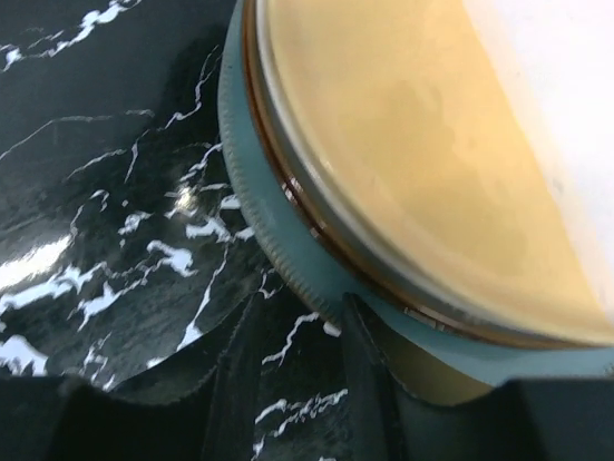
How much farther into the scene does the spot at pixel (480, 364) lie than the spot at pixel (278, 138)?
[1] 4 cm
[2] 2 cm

[2] 2 cm

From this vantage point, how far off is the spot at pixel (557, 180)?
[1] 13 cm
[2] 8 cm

[1] 13 cm

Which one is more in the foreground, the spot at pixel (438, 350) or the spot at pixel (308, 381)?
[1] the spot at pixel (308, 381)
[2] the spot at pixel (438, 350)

[2] the spot at pixel (438, 350)

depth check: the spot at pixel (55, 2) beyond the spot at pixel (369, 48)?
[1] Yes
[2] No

[1] Yes

